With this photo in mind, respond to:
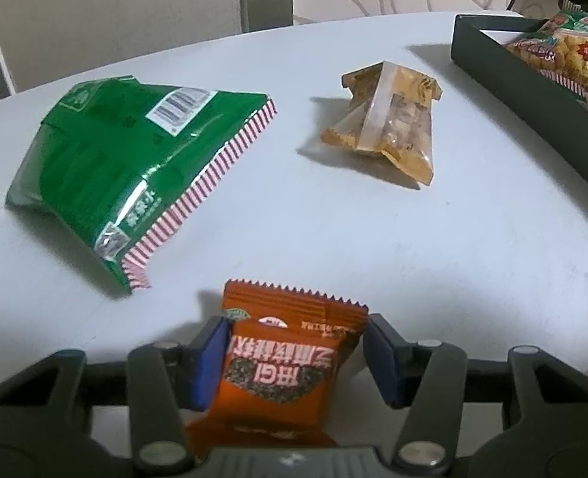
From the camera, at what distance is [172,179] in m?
0.175

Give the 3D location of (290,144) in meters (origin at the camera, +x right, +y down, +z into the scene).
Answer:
(-0.002, -0.056, 0.258)

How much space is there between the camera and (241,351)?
140mm

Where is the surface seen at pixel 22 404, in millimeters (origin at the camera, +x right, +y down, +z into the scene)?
(-58, 36, 77)

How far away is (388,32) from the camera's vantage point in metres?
0.386

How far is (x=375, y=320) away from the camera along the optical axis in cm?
13.9

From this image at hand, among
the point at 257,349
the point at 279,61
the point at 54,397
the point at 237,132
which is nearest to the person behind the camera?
the point at 54,397

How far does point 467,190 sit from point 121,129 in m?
0.178

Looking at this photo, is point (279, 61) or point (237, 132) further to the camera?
point (279, 61)

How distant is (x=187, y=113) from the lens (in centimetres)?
18.1

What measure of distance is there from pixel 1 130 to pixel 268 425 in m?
0.307

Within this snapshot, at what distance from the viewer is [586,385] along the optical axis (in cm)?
7.3

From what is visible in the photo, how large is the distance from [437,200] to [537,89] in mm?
124

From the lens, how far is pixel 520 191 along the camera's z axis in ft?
0.748

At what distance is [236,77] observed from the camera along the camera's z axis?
1.047 feet

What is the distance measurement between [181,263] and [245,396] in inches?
3.29

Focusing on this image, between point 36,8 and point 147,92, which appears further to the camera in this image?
point 36,8

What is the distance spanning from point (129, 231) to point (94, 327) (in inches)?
1.81

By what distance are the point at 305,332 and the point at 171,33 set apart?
1.316ft

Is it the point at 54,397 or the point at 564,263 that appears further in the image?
the point at 564,263

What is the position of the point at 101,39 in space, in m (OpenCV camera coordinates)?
(-0.204, -0.208, 0.402)

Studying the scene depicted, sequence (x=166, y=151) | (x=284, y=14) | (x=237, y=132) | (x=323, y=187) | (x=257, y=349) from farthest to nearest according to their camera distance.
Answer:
(x=284, y=14) > (x=323, y=187) > (x=237, y=132) > (x=166, y=151) > (x=257, y=349)

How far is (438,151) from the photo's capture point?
0.254 m
